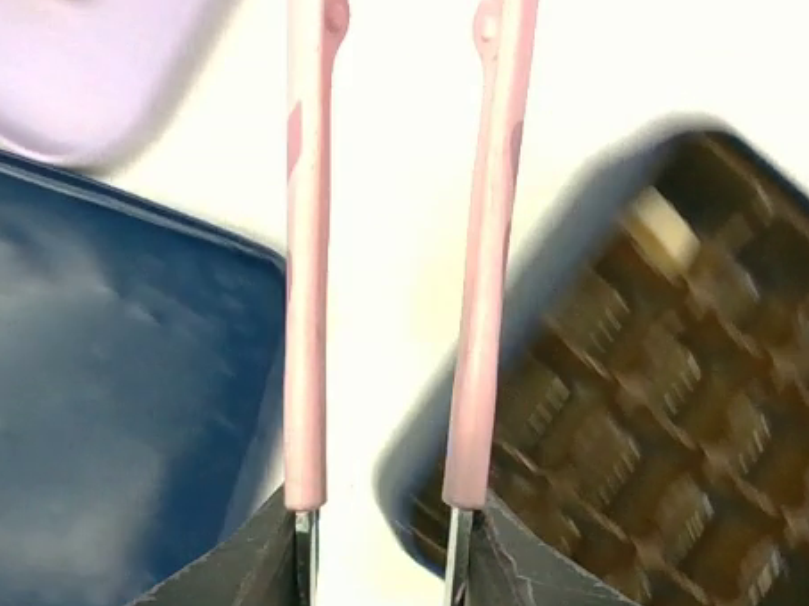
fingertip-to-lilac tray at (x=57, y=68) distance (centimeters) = 22.5
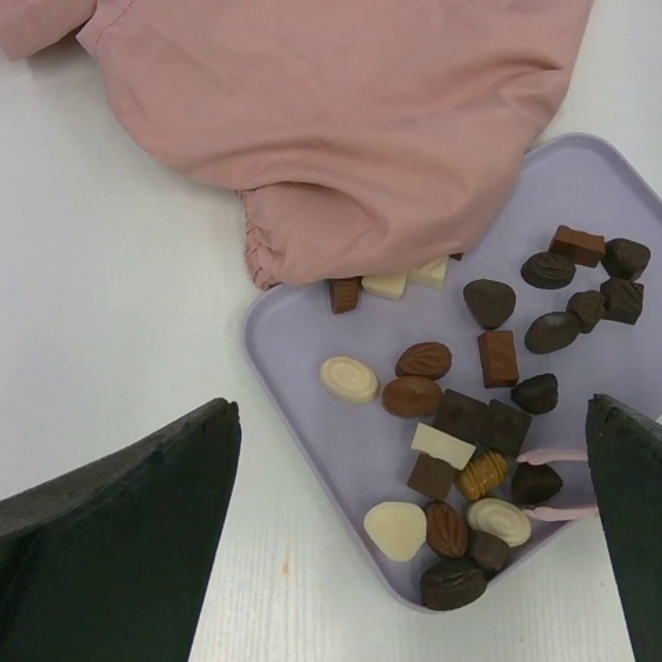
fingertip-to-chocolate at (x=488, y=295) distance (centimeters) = 23.7
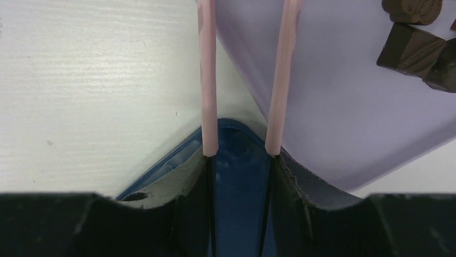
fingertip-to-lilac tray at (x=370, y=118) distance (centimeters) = 9.2
